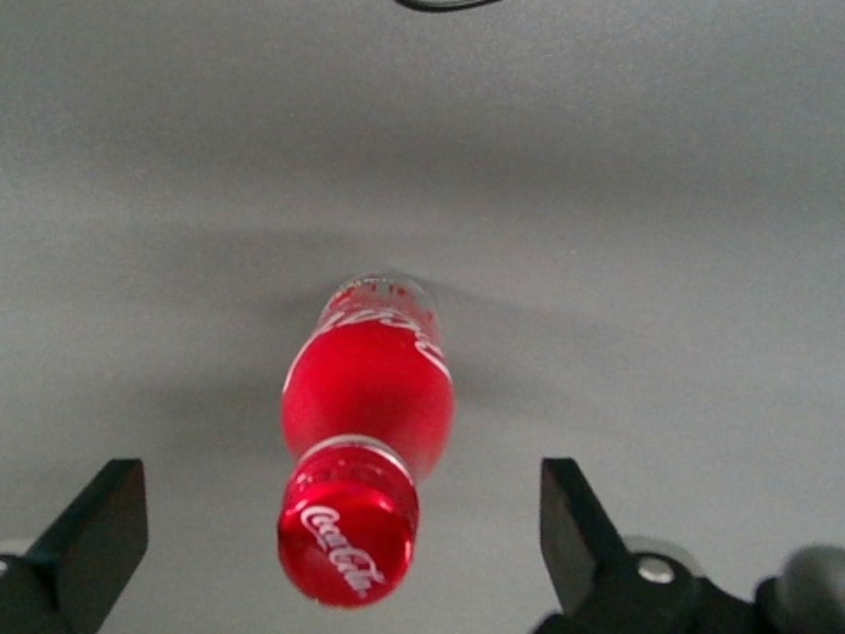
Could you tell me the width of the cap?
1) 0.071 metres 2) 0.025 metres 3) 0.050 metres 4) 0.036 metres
2)
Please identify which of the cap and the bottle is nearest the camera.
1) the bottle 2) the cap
2)
